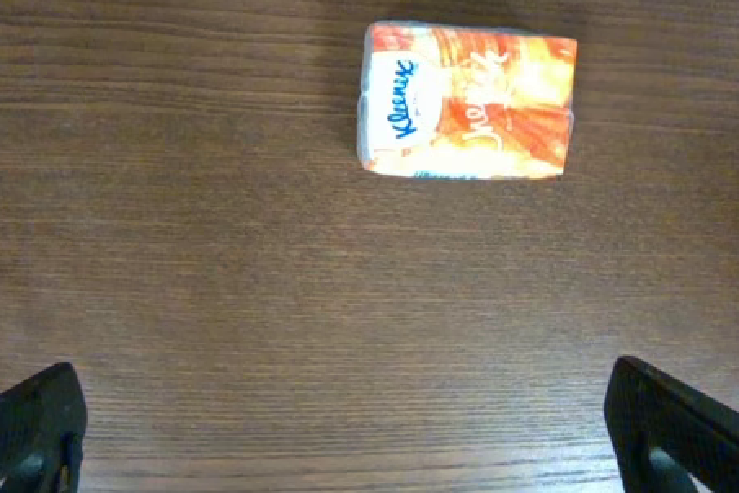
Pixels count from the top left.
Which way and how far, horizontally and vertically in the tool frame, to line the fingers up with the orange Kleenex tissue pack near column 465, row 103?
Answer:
Right 0.042m / up 0.021m.
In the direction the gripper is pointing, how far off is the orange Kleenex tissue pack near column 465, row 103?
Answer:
Around 0.114m.
